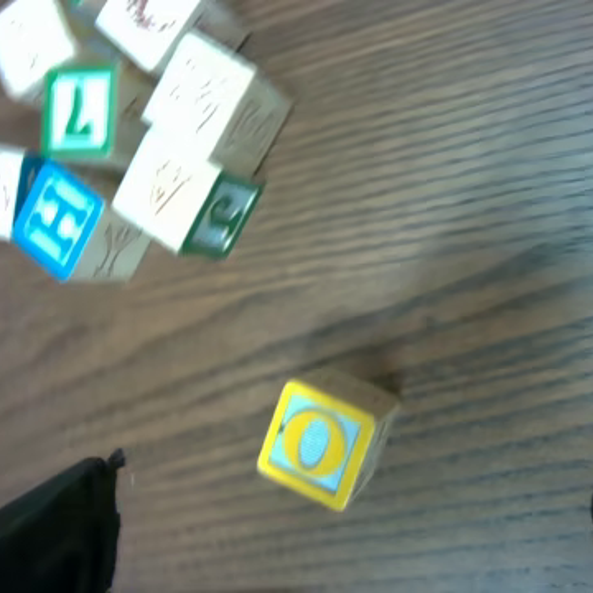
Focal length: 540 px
| the pale wooden cube seen at column 218, row 104 horizontal side vs hand | left |
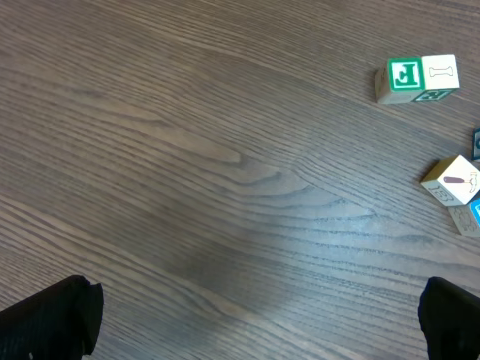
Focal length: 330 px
| the pale wooden cube seen at column 454, row 180 horizontal side vs hand | right |
